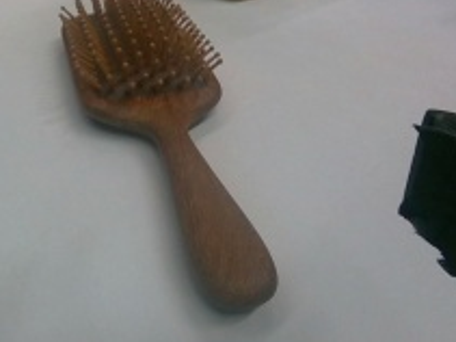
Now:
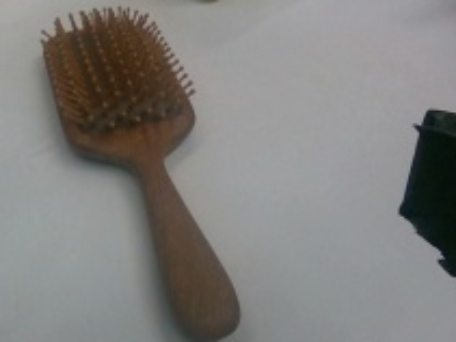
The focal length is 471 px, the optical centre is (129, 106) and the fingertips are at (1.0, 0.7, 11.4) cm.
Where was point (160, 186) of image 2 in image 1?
[183, 149]
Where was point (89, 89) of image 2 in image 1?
[109, 52]
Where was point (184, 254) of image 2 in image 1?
[211, 211]
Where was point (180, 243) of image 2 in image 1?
[206, 201]
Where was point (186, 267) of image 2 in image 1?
[214, 224]
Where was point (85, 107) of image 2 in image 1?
[103, 68]
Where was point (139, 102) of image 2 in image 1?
[162, 68]
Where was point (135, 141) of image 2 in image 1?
[156, 107]
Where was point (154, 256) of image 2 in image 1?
[176, 221]
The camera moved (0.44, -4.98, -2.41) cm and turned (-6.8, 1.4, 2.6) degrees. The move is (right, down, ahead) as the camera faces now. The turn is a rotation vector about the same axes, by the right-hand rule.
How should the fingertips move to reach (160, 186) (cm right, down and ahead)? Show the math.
Same point in image 1: (183, 149)
Lens distortion: small
With the camera's turn undone = (183, 149) rotated by (6.8, -1.4, -2.6) degrees = (172, 91)
Disparity in y = 91 - 186 = -95 px
Pixels from centre = 91 - 106 = -15 px
Depth = (focal length × move down - pixels from centre × move ahead) / disparity = (471 × (-4.98) - (-15) × (-2.41)) / (-95) = (-2345.58 - 36.15) / (-95) = -2381.73 / (-95) = 25.1 cm
Right of the camera = (x - centre x) × depth / focal length = (160 - 129) × 25.1 / 471 = 1.7 cm
Down from the camera = (y - centre y) × depth / focal length = (186 - 106) × 25.1 / 471 = 4.3 cm
From the fingertips = (right, down, depth) - fingertips = (1.7, 4.3, 25.1) - (1.0, 0.7, 11.4) = (0.7, 3.6, 13.7) cm
Would closing now pinch that exact spot? no
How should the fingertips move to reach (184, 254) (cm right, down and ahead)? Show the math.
Same point in image 1: (211, 211)
Lens distortion: small
With the camera's turn undone = (211, 211) rotated by (6.8, -1.4, -2.6) degrees = (201, 150)
Disparity in y = 150 - 254 = -104 px
Pixels from centre = 150 - 106 = 44 px
Depth = (focal length × move down - pixels from centre × move ahead) / disparity = (471 × (-4.98) - 44 × (-2.41)) / (-104) = (-2345.58 - (-106.04)) / (-104) = -2239.54 / (-104) = 21.5 cm
Right of the camera = (x - centre x) × depth / focal length = (184 - 129) × 21.5 / 471 = 2.5 cm
Down from the camera = (y - centre y) × depth / focal length = (254 - 106) × 21.5 / 471 = 6.8 cm
From the fingertips = (right, down, depth) - fingertips = (2.5, 6.8, 21.5) - (1.0, 0.7, 11.4) = (1.5, 6.1, 10.1) cm
Would closing now pinch that exact spot? no
